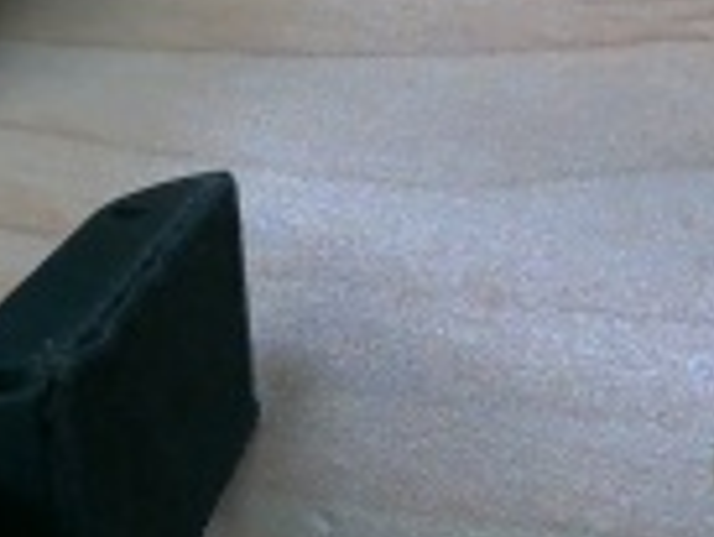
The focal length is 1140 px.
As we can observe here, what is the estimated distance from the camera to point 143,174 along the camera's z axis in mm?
120

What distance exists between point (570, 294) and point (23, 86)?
0.063 metres

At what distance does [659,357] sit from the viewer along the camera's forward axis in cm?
10.4

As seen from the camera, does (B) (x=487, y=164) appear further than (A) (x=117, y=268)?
Yes

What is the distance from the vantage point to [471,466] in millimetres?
102

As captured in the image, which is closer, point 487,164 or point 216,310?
point 216,310

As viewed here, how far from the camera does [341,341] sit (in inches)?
4.30

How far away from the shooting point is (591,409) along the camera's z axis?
10.3 centimetres

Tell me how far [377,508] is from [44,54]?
0.205 ft

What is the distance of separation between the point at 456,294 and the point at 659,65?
0.034 m

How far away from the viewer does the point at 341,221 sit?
115mm

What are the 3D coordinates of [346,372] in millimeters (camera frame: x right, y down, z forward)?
(-1, 10, 108)

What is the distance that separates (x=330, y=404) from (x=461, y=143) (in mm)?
30

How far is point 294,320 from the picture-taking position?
11.1 centimetres

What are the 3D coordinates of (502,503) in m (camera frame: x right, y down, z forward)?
(0.013, 0.021, 0.100)

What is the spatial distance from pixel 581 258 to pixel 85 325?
5.5 cm

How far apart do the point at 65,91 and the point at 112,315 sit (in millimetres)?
61

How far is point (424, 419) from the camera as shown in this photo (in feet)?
0.343

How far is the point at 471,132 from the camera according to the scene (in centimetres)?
11.7

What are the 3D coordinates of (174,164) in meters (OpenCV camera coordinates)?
(-0.018, -0.011, 0.120)
